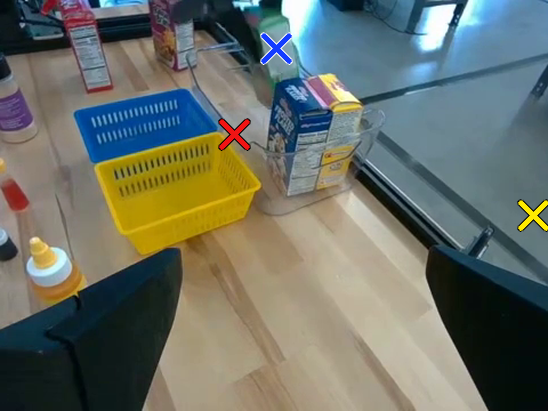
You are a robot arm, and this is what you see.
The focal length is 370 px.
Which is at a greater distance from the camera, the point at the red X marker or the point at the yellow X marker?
The point at the yellow X marker

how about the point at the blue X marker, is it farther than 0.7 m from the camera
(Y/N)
N

